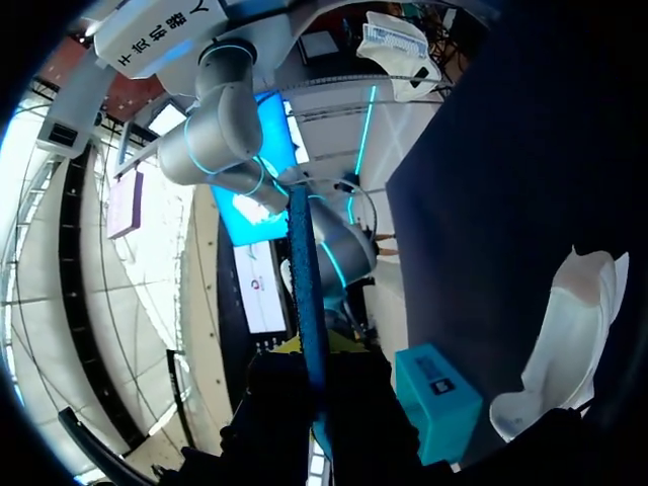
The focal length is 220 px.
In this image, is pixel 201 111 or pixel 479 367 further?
pixel 479 367

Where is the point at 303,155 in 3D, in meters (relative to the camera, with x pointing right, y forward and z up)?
(-0.421, 4.426, 2.050)

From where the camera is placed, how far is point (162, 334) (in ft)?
14.184

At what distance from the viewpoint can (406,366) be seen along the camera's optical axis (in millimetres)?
543

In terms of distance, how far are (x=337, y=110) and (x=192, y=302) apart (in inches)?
235.75

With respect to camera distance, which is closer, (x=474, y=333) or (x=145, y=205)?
(x=474, y=333)

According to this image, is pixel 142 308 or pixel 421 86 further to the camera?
pixel 142 308

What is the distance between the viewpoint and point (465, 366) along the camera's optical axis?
39.1 centimetres

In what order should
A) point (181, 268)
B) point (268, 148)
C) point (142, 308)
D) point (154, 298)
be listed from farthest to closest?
point (181, 268)
point (154, 298)
point (142, 308)
point (268, 148)

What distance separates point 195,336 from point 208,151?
6.732 m

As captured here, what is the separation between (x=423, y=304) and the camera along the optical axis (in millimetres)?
696

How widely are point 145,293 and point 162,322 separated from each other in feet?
3.274

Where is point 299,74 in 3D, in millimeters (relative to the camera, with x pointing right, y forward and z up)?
(-185, 1294, 1391)

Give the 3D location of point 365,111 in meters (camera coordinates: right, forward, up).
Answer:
(0.761, 3.212, 2.426)

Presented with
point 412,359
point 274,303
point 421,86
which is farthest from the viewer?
point 274,303

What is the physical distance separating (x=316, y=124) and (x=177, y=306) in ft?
19.501

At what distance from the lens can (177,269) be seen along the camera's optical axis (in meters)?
5.114

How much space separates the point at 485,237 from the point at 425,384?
390 mm

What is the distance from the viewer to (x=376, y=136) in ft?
10.756

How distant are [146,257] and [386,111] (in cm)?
602.7

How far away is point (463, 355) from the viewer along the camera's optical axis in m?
0.409

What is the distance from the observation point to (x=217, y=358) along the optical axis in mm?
5177

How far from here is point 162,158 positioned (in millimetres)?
258
